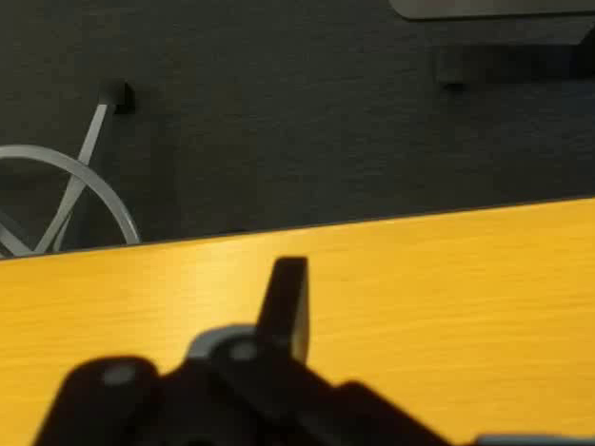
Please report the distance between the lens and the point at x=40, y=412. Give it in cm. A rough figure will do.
53 centimeters.
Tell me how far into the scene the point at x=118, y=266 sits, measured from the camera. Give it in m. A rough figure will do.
0.50 meters.
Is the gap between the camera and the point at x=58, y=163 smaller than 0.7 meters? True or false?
False.
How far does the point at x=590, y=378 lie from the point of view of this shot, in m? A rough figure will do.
0.42 meters.
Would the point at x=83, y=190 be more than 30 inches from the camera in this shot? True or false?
True.
